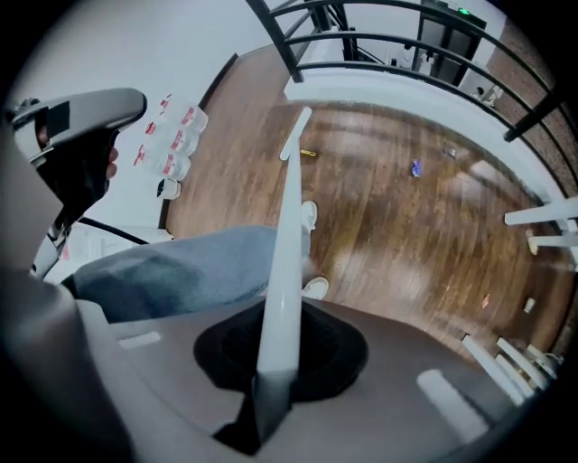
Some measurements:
Pick the farther one: the spot at pixel <169, 193> or the white broom handle at <283, 270>.
Answer:
The spot at pixel <169, 193>.
Say the depth of the spot at pixel <336, 169>. Measure in cm.
Answer:
64.5 cm.
whats closer to the camera the spot at pixel <391, 259> or the spot at pixel <160, 207>
Answer:
The spot at pixel <391, 259>.
Determine whether the spot at pixel <174, 210> is located at a distance greater than 300 cm from the camera. Return a boolean.
Answer:
False
The spot at pixel <336, 169> to the white broom handle at <283, 270>, how far in cm?
Answer:
69.1 cm.
Who is nearer to the camera, the spot at pixel <370, 297> or the spot at pixel <277, 203>?
Answer:
The spot at pixel <370, 297>.
how far apart the spot at pixel <169, 193> and the spot at pixel <391, 259>
Measure in cm.
Answer:
188.2 cm.
